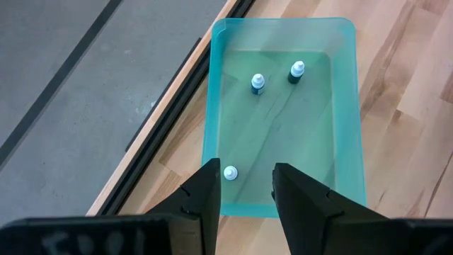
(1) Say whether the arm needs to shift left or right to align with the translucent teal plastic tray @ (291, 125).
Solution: Right.
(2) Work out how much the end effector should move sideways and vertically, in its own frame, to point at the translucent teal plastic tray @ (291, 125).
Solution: 83 mm right and 54 mm down.
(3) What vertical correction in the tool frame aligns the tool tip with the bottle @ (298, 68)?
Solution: 27 mm up.
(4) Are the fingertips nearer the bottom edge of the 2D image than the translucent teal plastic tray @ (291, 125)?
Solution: Yes.
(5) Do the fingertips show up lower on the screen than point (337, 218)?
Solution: No.
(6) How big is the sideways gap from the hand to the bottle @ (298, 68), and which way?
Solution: 85 mm right.
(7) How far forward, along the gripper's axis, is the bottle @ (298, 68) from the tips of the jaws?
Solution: 228 mm.
